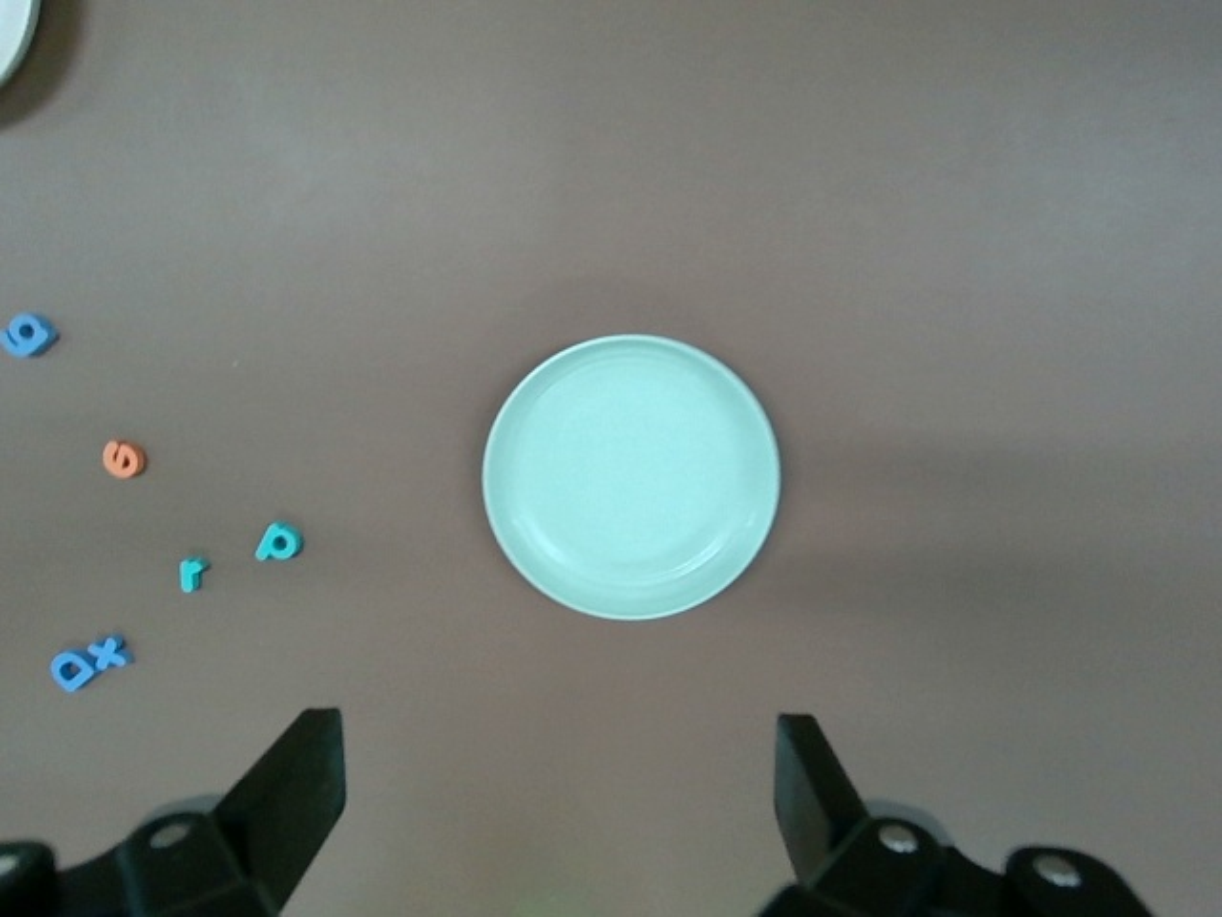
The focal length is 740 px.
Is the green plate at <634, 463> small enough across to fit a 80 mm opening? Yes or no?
no

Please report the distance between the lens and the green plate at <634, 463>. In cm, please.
51.2

